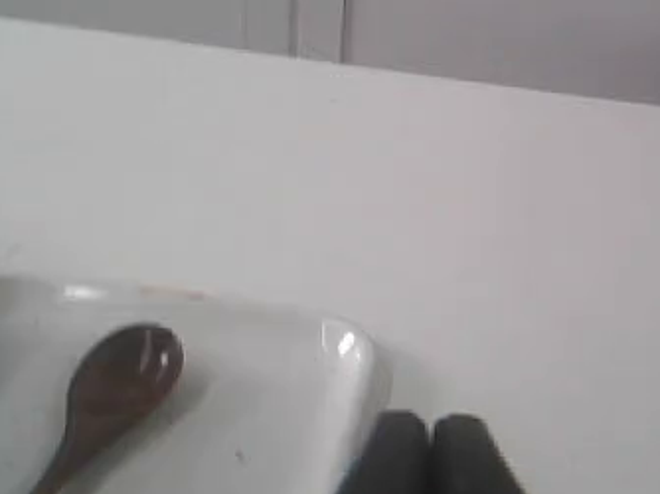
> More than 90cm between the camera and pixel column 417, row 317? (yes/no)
No
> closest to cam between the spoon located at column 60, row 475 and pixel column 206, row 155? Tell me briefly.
Closer: the spoon located at column 60, row 475
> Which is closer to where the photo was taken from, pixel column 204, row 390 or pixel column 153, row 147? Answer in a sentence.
I'd say pixel column 204, row 390.
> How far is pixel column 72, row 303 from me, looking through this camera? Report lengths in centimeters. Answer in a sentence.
Pixel column 72, row 303 sits about 46.1cm away.
